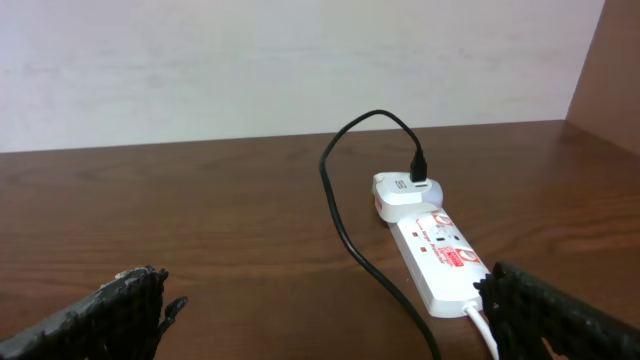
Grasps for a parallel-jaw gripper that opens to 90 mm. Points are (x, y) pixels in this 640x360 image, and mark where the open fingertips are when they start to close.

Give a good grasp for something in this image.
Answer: [[389, 235], [460, 223]]

